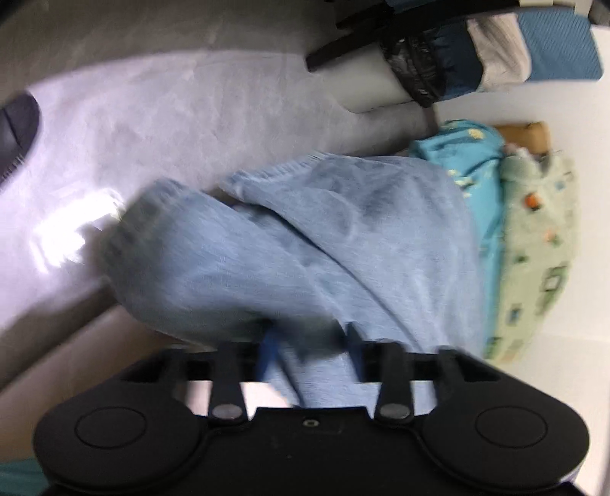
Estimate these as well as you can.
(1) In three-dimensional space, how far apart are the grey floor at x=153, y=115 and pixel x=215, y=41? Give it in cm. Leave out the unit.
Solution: 22.6
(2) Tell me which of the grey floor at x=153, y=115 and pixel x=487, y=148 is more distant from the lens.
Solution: pixel x=487, y=148
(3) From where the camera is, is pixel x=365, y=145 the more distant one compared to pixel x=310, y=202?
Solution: Yes
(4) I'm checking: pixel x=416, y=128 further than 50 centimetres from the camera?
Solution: Yes
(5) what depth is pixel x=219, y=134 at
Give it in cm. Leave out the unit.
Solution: 48.6
